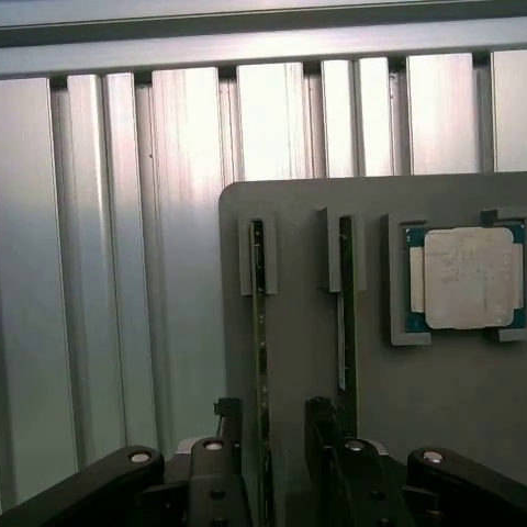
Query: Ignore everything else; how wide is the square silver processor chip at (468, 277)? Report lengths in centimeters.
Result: Around 3.9 centimeters across.
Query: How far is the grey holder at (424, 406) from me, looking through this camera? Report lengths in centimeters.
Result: About 19.9 centimeters.
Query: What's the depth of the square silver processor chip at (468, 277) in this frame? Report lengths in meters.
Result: The camera is 0.184 meters from the square silver processor chip at (468, 277).
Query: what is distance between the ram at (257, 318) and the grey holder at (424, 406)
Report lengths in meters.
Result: It's about 0.091 meters.
